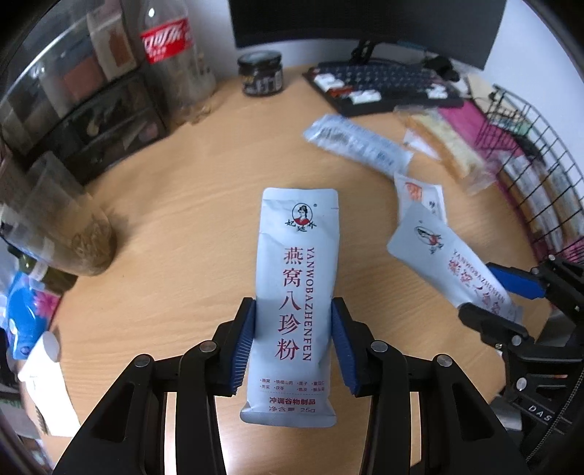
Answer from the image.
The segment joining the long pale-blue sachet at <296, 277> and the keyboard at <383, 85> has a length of 0.33m.
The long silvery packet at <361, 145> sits 0.20m from the camera.
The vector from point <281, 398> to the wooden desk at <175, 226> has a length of 0.18m.
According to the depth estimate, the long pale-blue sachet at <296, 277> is 0.12m from the camera.
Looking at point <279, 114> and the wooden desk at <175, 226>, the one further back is point <279, 114>.
